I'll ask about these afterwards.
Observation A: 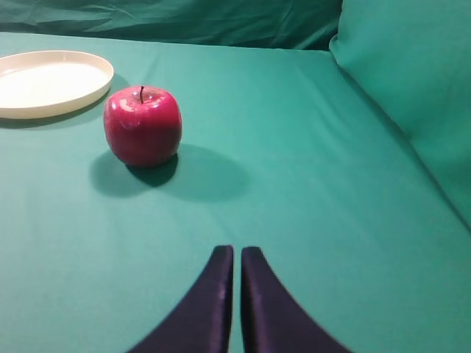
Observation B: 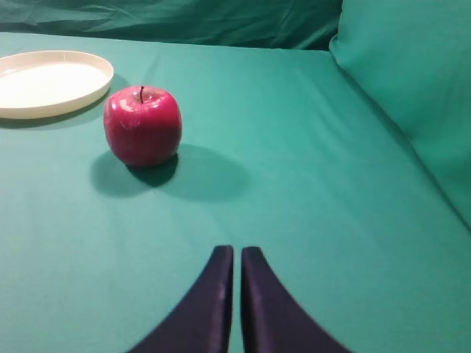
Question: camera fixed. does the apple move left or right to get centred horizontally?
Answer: Right.

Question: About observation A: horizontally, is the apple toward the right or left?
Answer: Left.

